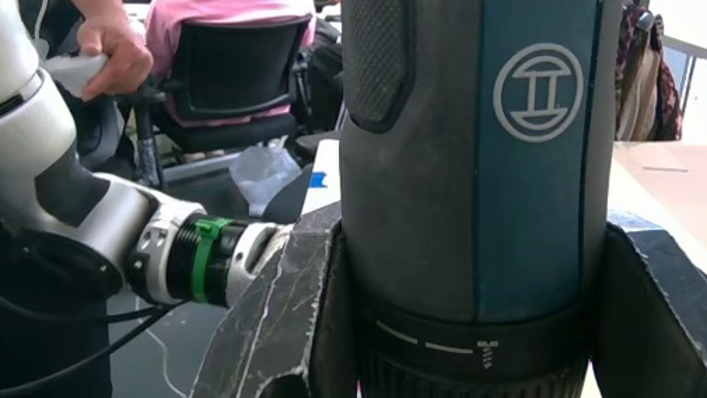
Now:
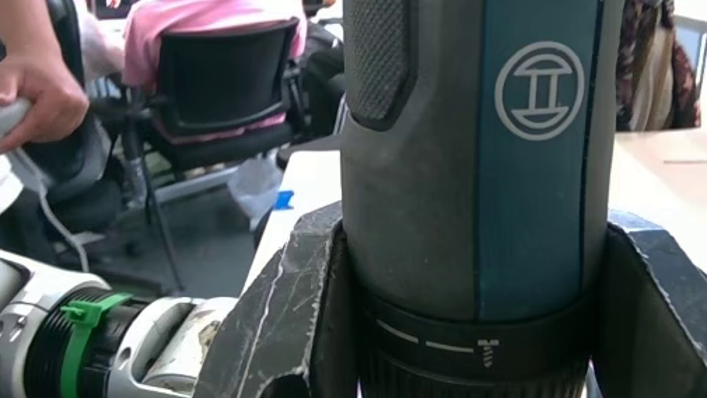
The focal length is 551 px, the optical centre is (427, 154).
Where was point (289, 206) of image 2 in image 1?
[322, 185]
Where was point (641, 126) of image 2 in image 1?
[627, 137]
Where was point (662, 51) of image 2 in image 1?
[650, 70]
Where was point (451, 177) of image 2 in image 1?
moved
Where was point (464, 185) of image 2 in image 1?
moved
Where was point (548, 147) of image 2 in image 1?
on the gripper
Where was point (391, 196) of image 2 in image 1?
on the gripper
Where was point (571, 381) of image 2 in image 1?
on the gripper
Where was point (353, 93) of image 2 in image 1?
on the gripper
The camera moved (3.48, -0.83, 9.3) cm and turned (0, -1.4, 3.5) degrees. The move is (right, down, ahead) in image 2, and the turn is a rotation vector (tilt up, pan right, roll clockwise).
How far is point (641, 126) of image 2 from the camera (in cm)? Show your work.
In image 1: (627, 137)
Lens distortion: small
With the camera's turn undone = (627, 137) rotated by (0, 1.4, -3.5) degrees = (641, 124)
Parallax in y = 124 − 126 = -2 px, too small to triangulate
Estimated depth ≈ 100.5 cm
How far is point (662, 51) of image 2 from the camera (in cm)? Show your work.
In image 1: (650, 70)
Lens distortion: small
With the camera's turn undone = (650, 70) rotated by (0, 1.4, -3.5) degrees = (660, 55)
Parallax in y = 55 − 51 = 4 px, too small to triangulate
Estimated depth ≈ 96.9 cm
